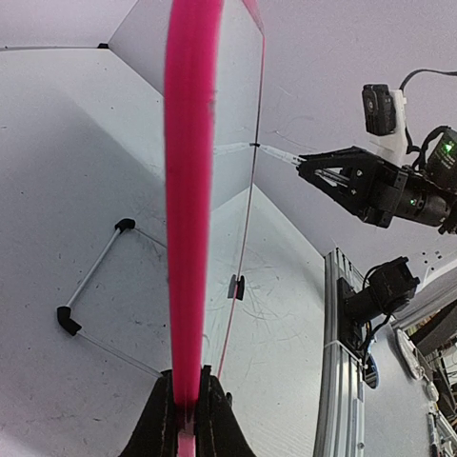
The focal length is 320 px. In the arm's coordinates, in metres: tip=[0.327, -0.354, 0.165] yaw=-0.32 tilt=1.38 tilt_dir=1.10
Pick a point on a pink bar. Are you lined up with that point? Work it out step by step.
Pink bar: pixel (192, 43)
Spot straight below the gripper: (51, 440)
Offset right in the image ≈ -0.056 m (as if seen from straight overhead; perspective puts the point's pixel right of the landing spot)
Offset up in the image ≈ 0.006 m
Image right, in the arm's axes = (cos(yaw), sin(yaw)) = (cos(-0.32), sin(-0.32)) = (0.949, -0.315)
Image up, in the arm's axes = (-sin(yaw), cos(yaw)) = (0.315, 0.949)
Move = offset right × image right + offset up × image up = -0.056 × (0.949, -0.315) + 0.006 × (0.315, 0.949) = (-0.051, 0.023) m
Target = tip + move = (0.327, -0.354) + (-0.051, 0.023) = (0.276, -0.331) m
Length of the move = √((-0.051)² + 0.023²) = 0.056 m
Lined up (within 0.02 m)? 0.056 ≥ 0.02, so no
